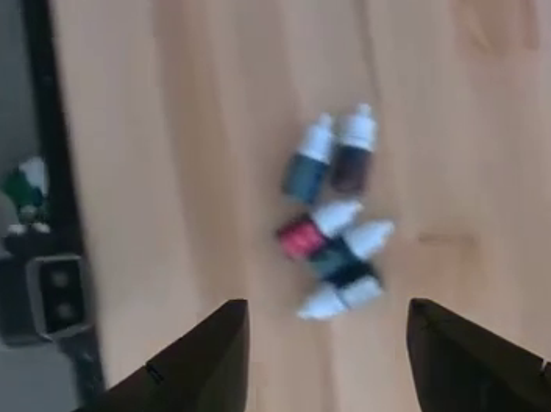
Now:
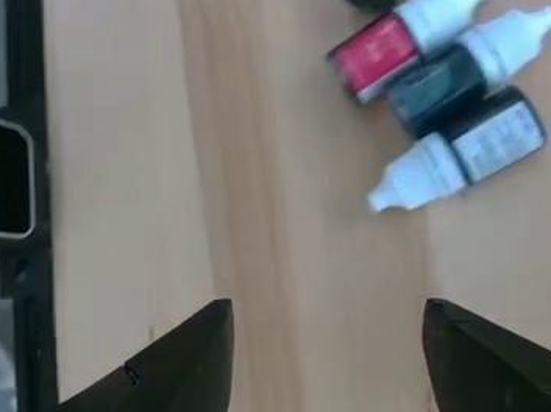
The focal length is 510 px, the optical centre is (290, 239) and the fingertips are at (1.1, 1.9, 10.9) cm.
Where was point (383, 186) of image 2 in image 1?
[304, 308]
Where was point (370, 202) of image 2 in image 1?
[298, 315]
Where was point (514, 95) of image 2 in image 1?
[369, 270]
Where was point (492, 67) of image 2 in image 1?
[359, 252]
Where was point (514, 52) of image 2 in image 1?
[369, 244]
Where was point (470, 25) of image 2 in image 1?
[349, 223]
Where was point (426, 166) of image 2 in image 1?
[328, 300]
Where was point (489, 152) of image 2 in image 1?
[358, 298]
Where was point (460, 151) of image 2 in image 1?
[344, 296]
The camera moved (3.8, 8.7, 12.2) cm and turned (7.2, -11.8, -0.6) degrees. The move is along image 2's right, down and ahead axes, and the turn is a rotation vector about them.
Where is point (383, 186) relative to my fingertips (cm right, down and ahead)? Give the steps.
Match in image 1: (304, 308)
Lens distortion: small
With the camera's turn undone = (304, 308) rotated by (-7.2, 11.8, 0.6) degrees = (412, 379)
Shift in y = 379 − 186 = 193 px
Pixels from centre = 379 − 239 = 140 px
Depth = (focal length × move down − pixels from centre × move ahead) ÷ shift = (510 × 8.7 − 140 × 12.2) ÷ 193 = (4437 − 1708) ÷ 193 = 2729 ÷ 193 = 14.1 cm
Right of the camera = (x − centre x) × depth ÷ focal length = (383 − 290) × 14.1 ÷ 510 = 2.6 cm
Down from the camera = (y − centre y) × depth ÷ focal length = (186 − 239) × 14.1 ÷ 510 = -1.5 cm
From the fingertips = (right, down, depth) − fingertips = (2.6, -1.5, 14.1) − (1.1, 1.9, 10.9) = (1.5, -3.4, 3.2) cm
Is that point where the fingertips would close? no
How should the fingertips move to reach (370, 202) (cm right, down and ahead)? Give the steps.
Match in image 1: (298, 315)
Lens distortion: small
With the camera's turn undone = (298, 315) rotated by (-7.2, 11.8, 0.6) degrees = (406, 386)
Shift in y = 386 − 202 = 184 px
Pixels from centre = 386 − 239 = 147 px
Depth = (focal length × move down − pixels from centre × move ahead) ÷ shift = (510 × 8.7 − 147 × 12.2) ÷ 184 = (4437 − 1793.4) ÷ 184 = 2643.6 ÷ 184 = 14.4 cm
Right of the camera = (x − centre x) × depth ÷ focal length = (370 − 290) × 14.4 ÷ 510 = 2.3 cm
Down from the camera = (y − centre y) × depth ÷ focal length = (202 − 239) × 14.4 ÷ 510 = -1.0 cm
From the fingertips = (right, down, depth) − fingertips = (2.3, -1.0, 14.4) − (1.1, 1.9, 10.9) = (1.2, -2.9, 3.5) cm
Is that point where the fingertips would close? no
